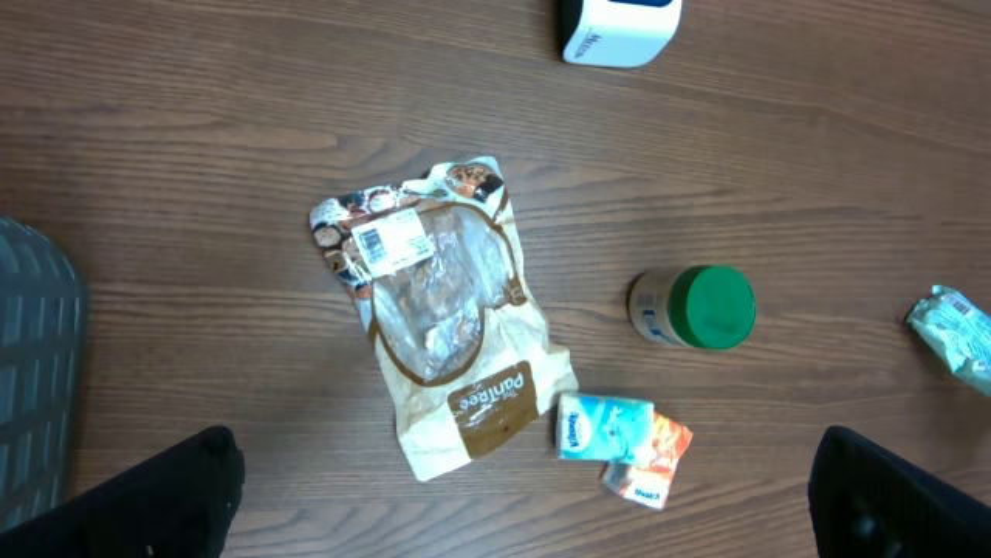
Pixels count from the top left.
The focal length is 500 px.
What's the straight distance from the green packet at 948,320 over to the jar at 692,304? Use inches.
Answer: Approx. 14.6 inches
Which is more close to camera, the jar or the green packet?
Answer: The jar
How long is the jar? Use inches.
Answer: Approx. 3.9 inches
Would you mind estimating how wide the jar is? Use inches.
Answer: Approx. 2.4 inches
